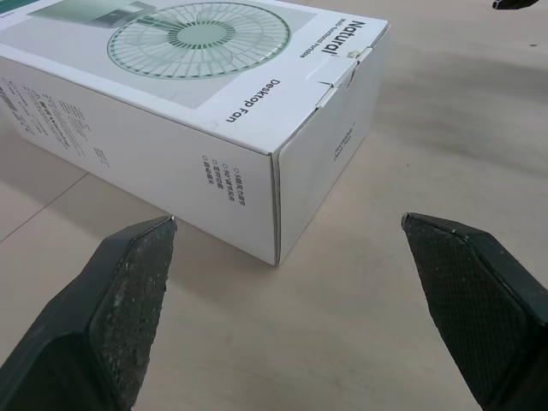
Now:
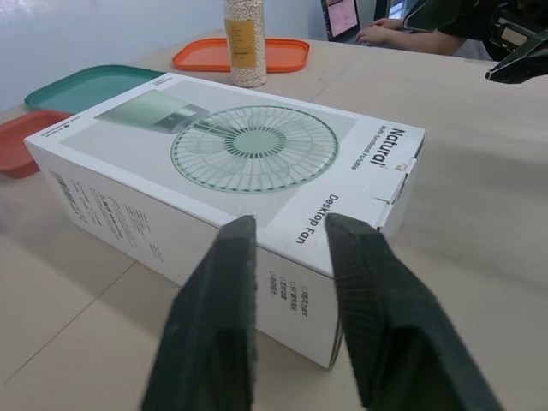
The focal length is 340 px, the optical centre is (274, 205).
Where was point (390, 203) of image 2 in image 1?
[336, 86]
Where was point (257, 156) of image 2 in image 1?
[200, 47]
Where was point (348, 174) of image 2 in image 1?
[295, 61]
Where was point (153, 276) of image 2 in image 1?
[105, 186]
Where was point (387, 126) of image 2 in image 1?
[347, 19]
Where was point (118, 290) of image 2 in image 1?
[68, 200]
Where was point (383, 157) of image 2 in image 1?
[336, 46]
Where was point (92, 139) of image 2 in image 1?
[22, 33]
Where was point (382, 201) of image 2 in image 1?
[326, 85]
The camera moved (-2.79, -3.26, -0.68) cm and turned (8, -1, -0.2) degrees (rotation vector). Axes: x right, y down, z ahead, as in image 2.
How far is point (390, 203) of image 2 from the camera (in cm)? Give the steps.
In image 1: (336, 86)
Lens distortion: small
Corrected for the turn = (336, 86) rotated by (-8, 1, 0.2) degrees = (340, 137)
Shift in y = 137 − 203 = -66 px
Pixels from centre = 137 − 205 = -68 px
Depth = (focal length × move down − pixels from centre × move ahead) ÷ shift = (340 × (-3.26) − (-68) × (-0.68)) ÷ (-66) = (-1108.4 − 46.24) ÷ (-66) = -1154.64 ÷ (-66) = 17.5 cm
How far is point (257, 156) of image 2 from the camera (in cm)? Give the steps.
In image 1: (200, 47)
Lens distortion: small
Corrected for the turn = (200, 47) rotated by (-8, 1, 0.2) degrees = (210, 102)
Shift in y = 102 − 156 = -54 px
Pixels from centre = 102 − 205 = -103 px
Depth = (focal length × move down − pixels from centre × move ahead) ÷ shift = (340 × (-3.26) − (-103) × (-0.68)) ÷ (-54) = (-1108.4 − 70.04) ÷ (-54) = -1178.44 ÷ (-54) = 21.8 cm
